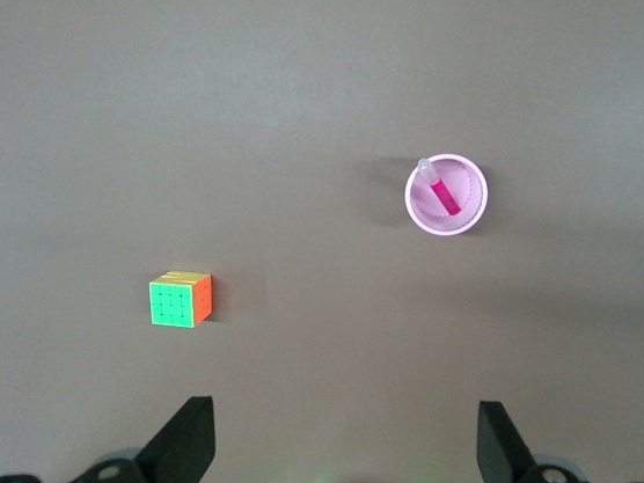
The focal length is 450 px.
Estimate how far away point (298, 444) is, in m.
0.70
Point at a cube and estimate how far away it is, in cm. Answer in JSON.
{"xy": [178, 293], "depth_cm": 59.1}
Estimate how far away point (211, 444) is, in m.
0.15
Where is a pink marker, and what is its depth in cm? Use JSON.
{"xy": [425, 166], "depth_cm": 47.4}
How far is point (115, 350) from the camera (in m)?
0.69
